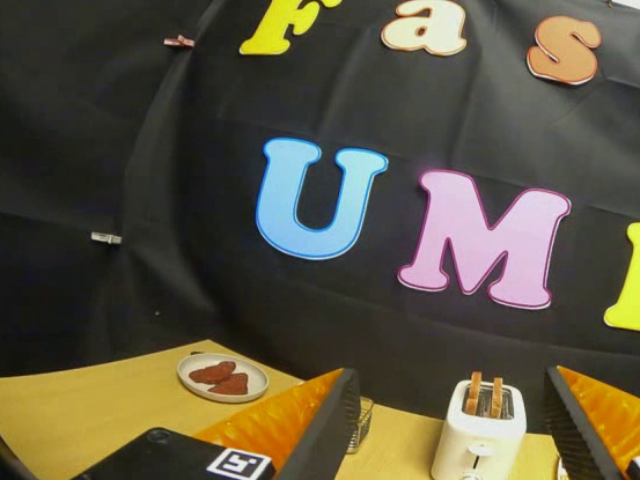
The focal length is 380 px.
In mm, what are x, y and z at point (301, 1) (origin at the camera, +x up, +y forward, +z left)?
(845, 995, 138)

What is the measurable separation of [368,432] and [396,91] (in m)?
0.86

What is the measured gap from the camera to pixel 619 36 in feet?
2.10

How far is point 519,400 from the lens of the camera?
51.0 cm

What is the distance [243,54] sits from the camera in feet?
3.39

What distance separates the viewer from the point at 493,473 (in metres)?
0.40

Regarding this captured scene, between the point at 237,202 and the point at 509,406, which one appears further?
the point at 237,202

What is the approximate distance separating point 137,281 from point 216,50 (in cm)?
84.0

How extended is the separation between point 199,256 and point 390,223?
541mm

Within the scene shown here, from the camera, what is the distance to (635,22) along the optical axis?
24.33 inches

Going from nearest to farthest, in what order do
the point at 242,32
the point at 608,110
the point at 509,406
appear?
the point at 509,406, the point at 608,110, the point at 242,32

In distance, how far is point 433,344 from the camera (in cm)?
77.6

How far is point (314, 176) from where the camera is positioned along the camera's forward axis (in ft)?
2.93

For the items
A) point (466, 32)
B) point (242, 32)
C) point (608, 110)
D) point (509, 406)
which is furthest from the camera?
point (242, 32)

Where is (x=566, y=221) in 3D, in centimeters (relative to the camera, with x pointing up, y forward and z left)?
(4.2, 68.3, -51.9)

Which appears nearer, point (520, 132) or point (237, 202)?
point (520, 132)

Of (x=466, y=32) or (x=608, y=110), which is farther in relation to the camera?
(x=466, y=32)

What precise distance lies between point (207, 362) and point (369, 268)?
462 mm

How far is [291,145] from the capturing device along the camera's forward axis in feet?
3.02

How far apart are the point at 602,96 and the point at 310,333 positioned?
3.190 ft

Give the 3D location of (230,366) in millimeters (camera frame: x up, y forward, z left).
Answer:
(-323, 821, 226)

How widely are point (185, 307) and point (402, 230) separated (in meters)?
0.68

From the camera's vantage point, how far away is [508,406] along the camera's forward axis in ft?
1.64
